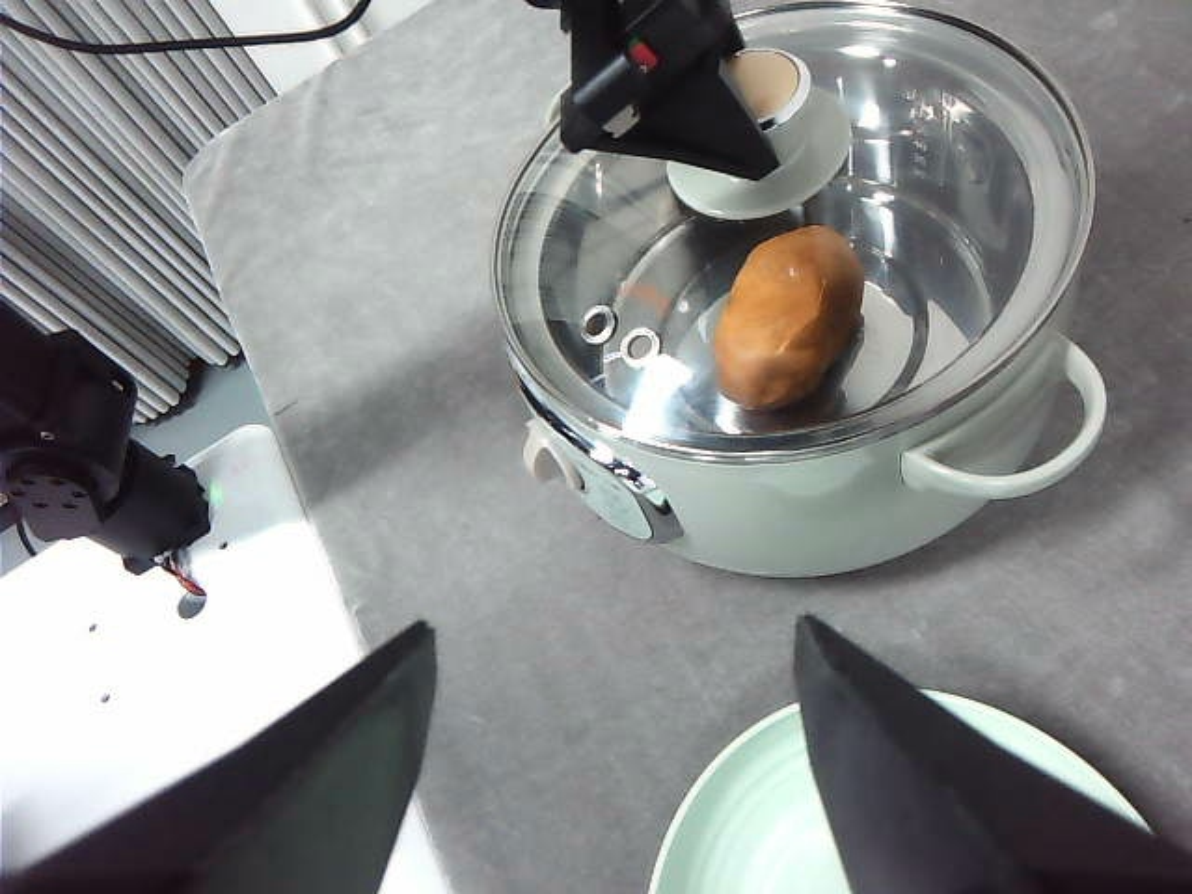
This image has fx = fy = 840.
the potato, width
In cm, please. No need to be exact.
About 6 cm
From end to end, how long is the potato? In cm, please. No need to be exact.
About 9 cm
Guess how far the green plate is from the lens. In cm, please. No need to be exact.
About 36 cm
